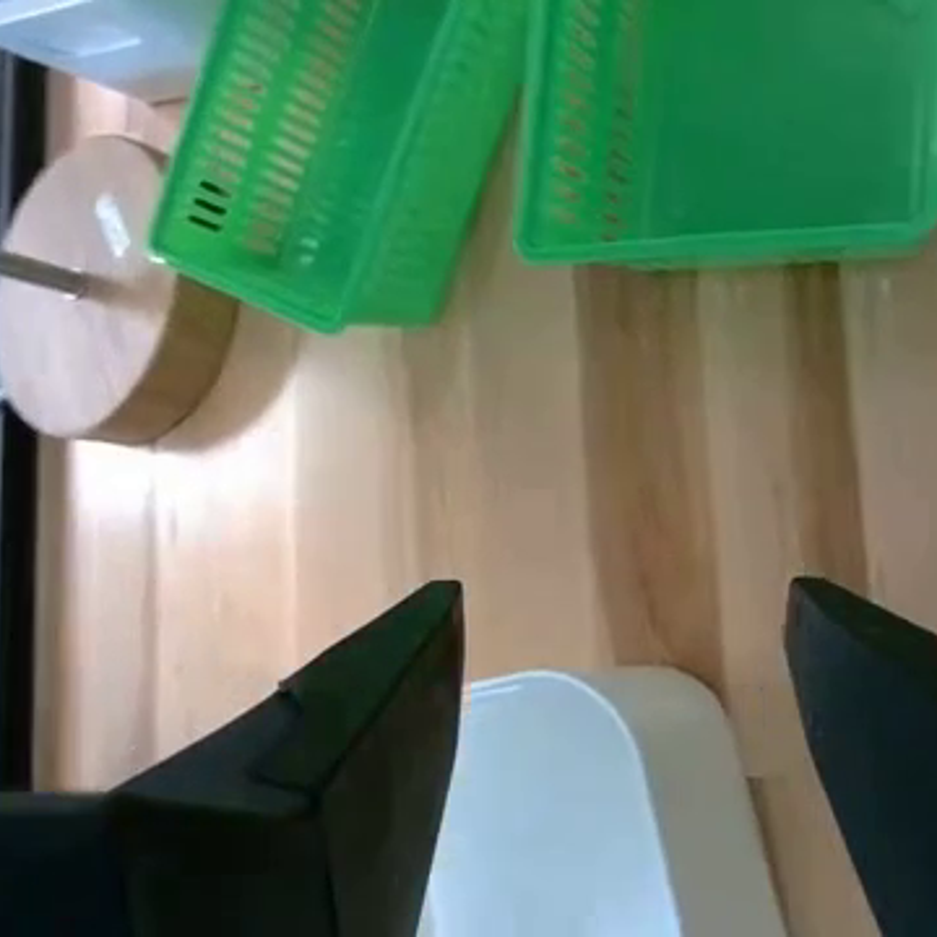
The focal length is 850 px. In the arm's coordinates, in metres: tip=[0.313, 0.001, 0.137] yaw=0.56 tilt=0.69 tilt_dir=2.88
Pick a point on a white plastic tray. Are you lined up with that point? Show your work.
White plastic tray: at (597, 836)
Spot straight below the gripper: (862, 605)
Offset right in the image ≈ -0.087 m
Offset up in the image ≈ -0.075 m
Image right, in the arm's axes = (cos(yaw), sin(yaw)) = (cos(0.56), sin(0.56)) = (0.847, 0.531)
Image up, in the arm's axes = (-sin(yaw), cos(yaw)) = (-0.531, 0.847)
Move = offset right × image right + offset up × image up = -0.087 × (0.847, 0.531) + (-0.075) × (-0.531, 0.847) = (-0.034, -0.110) m
New position = tip + move = (0.313, 0.001) + (-0.034, -0.110) = (0.279, -0.109) m
Distance to move = √((-0.034)² + (-0.110)²) = 0.115 m
Lined up (within 0.02 m)? 0.115 ≥ 0.02, so no
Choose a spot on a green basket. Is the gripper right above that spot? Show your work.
Green basket: at (355, 92)
Spot straight below the gripper: (862, 605)
Offset right in the image ≈ -0.192 m
Offset up in the image ≈ 0.212 m
Image right, in the arm's axes = (cos(yaw), sin(yaw)) = (cos(0.56), sin(0.56)) = (0.847, 0.531)
Image up, in the arm's axes = (-sin(yaw), cos(yaw)) = (-0.531, 0.847)
Move = offset right × image right + offset up × image up = -0.192 × (0.847, 0.531) + 0.212 × (-0.531, 0.847) = (-0.275, 0.078) m
New position = tip + move = (0.313, 0.001) + (-0.275, 0.078) = (0.038, 0.079) m
Distance to move = √((-0.275)² + 0.078²) = 0.286 m
Lined up (within 0.02 m)? 0.286 ≥ 0.02, so no
